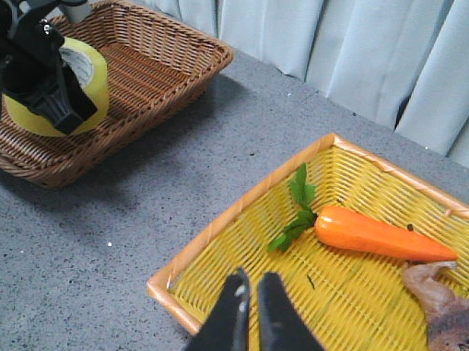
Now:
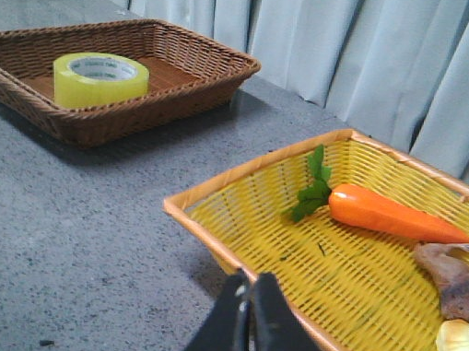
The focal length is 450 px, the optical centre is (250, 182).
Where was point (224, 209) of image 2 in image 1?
[210, 266]
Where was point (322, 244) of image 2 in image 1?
[311, 275]
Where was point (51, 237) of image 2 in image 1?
[41, 313]
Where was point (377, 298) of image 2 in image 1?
[367, 333]
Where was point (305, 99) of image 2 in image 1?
[284, 72]
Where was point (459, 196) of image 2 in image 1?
[444, 209]
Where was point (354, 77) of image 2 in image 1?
[334, 51]
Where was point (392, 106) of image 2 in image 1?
[375, 86]
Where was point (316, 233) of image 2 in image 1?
[304, 261]
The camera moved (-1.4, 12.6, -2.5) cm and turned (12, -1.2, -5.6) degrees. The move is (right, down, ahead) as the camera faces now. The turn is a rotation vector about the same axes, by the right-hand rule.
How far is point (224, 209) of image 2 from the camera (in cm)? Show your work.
Same point in image 1: (210, 266)
Lens distortion: small
With the camera's turn undone = (210, 266) rotated by (-12, 1.2, 5.6) degrees = (204, 364)
Disparity in y = 364 - 209 = 155 px
Pixels from centre = 364 - 182 = 182 px
Depth = (focal length * move down - pixels from centre * move ahead) / disparity = (450 * 12.6 - 182 * (-2.5)) / 155 = (5670 - (-455)) / 155 = 6125 / 155 = 39.5 cm
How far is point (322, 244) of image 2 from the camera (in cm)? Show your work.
Same point in image 1: (311, 275)
Lens distortion: small
With the camera's turn undone = (311, 275) rotated by (-12, 1.2, 5.6) degrees = (310, 386)
Disparity in y = 386 - 244 = 142 px
Pixels from centre = 386 - 182 = 204 px
Depth = (focal length * move down - pixels from centre * move ahead) / disparity = (450 * 12.6 - 204 * (-2.5)) / 142 = (5670 - (-510)) / 142 = 6180 / 142 = 43.5 cm
